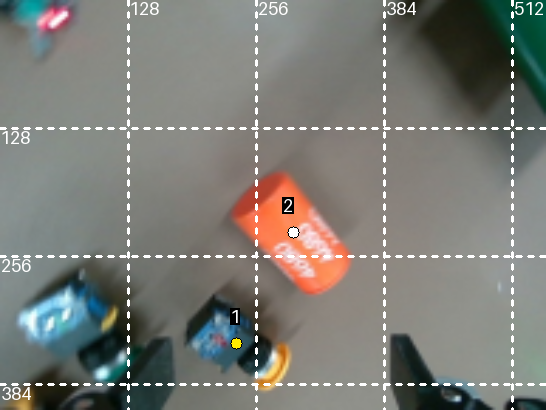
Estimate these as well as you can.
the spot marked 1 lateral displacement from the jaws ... left by 4.2 cm
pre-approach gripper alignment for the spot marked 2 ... right by 0.1 cm / up by 3.8 cm
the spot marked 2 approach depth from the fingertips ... 7.7 cm
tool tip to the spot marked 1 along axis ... 10.0 cm
